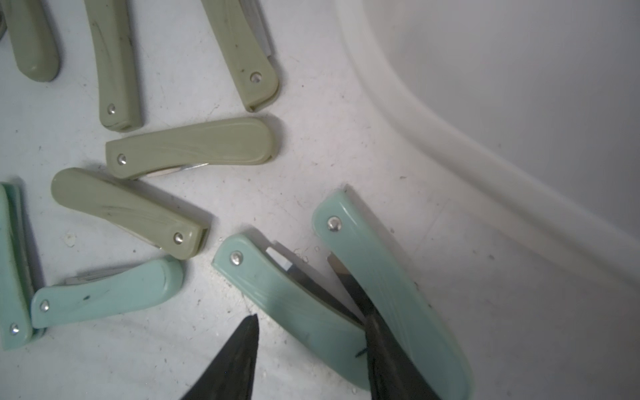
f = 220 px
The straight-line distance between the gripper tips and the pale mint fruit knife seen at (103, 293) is 11 centimeters.
